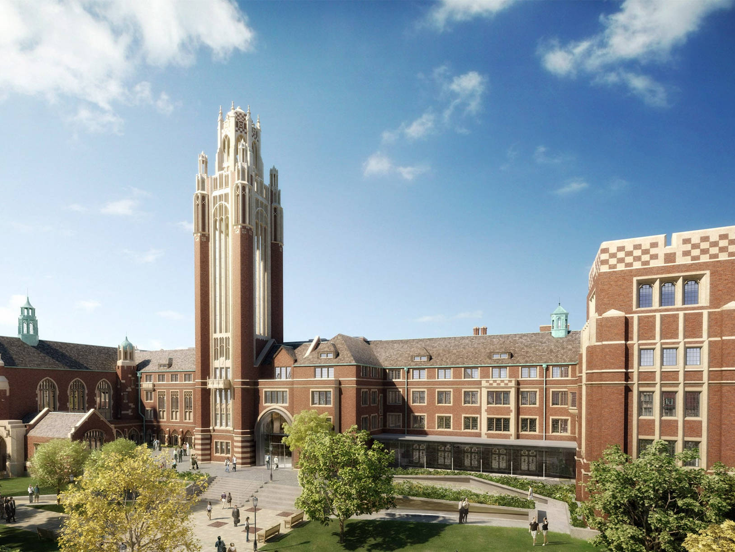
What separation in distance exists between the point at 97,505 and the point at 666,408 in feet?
120

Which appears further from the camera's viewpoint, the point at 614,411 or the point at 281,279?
the point at 281,279

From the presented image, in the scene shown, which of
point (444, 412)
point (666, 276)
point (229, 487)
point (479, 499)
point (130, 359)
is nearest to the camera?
point (666, 276)

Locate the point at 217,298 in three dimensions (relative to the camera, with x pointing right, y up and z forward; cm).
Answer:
(-2014, -299, 6310)

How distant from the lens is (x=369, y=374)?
58.9 m

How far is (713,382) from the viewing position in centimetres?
3209

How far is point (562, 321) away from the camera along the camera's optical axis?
192ft

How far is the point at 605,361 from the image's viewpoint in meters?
34.7

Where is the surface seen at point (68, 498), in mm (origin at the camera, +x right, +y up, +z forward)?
(-16663, -12400, 26119)

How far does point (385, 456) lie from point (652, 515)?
17.7 m

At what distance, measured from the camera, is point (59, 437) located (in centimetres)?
5460

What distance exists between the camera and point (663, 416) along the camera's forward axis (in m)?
33.3

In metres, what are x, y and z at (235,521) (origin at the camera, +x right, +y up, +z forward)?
(-10.93, -20.37, 38.96)

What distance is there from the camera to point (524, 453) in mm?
50938

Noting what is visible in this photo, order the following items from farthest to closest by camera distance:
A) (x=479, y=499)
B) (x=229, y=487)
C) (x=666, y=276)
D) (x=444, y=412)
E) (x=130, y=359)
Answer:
(x=130, y=359) > (x=444, y=412) > (x=229, y=487) > (x=479, y=499) > (x=666, y=276)

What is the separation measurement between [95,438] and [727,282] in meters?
64.9

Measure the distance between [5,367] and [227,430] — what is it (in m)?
30.2

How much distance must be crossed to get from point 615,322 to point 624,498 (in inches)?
521

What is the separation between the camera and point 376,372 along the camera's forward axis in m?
61.1

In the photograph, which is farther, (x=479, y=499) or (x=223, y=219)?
(x=223, y=219)

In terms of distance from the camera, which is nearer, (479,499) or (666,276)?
(666,276)

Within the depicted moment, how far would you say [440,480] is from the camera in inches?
1868

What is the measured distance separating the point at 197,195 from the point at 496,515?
52.7 meters
